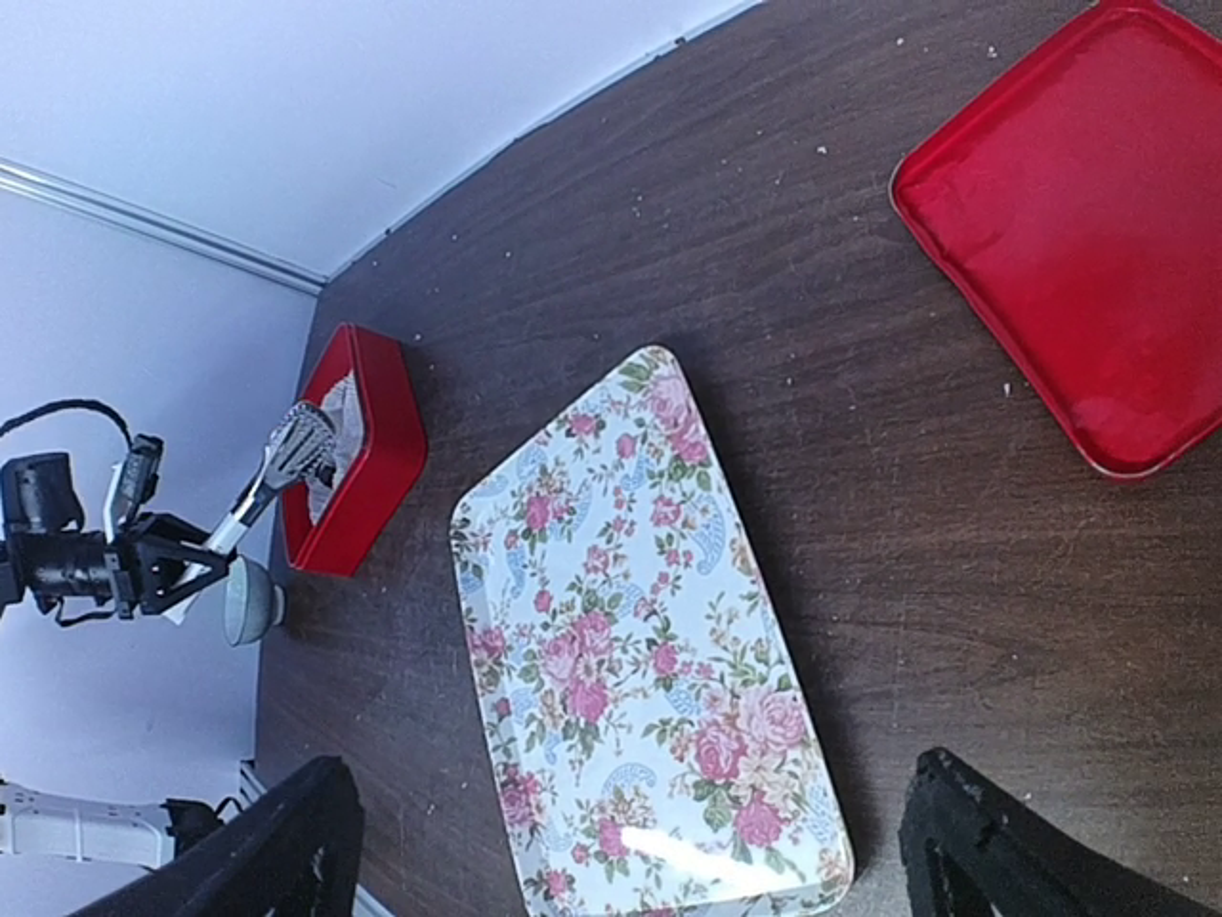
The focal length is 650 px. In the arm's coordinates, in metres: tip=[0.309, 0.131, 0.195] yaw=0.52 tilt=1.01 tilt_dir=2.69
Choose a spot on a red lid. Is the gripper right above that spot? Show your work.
Red lid: at (1066, 195)
Going straight down, the gripper lands at: (943, 714)
Error right in the picture ≈ 0.102 m
Error up in the picture ≈ 0.201 m
Picture right, in the arm's axes = (cos(yaw), sin(yaw)) = (cos(0.52), sin(0.52)) = (0.868, 0.497)
Picture up, in the arm's axes = (-sin(yaw), cos(yaw)) = (-0.497, 0.868)
Move = error right × picture right + error up × picture up = 0.102 × (0.868, 0.497) + 0.201 × (-0.497, 0.868) = (-0.011, 0.225) m
Target = tip + move = (0.309, 0.131) + (-0.011, 0.225) = (0.298, 0.356) m
Length of the move = √((-0.011)² + 0.225²) = 0.225 m
Lined up (within 0.02 m)? 0.225 ≥ 0.02, so no
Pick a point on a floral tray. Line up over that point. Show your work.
Floral tray: at (663, 782)
Going straight down, the gripper lands at: (943, 714)
Error right in the picture ≈ -0.142 m
Error up in the picture ≈ -0.028 m
Picture right, in the arm's axes = (cos(yaw), sin(yaw)) = (cos(0.52), sin(0.52)) = (0.868, 0.497)
Picture up, in the arm's axes = (-sin(yaw), cos(yaw)) = (-0.497, 0.868)
Move = error right × picture right + error up × picture up = -0.142 × (0.868, 0.497) + (-0.028) × (-0.497, 0.868) = (-0.109, -0.095) m
Target = tip + move = (0.309, 0.131) + (-0.109, -0.095) = (0.200, 0.036) m
Length of the move = √((-0.109)² + (-0.095)²) = 0.145 m
Already lined up (within 0.02 m)? 0.145 ≥ 0.02, so no
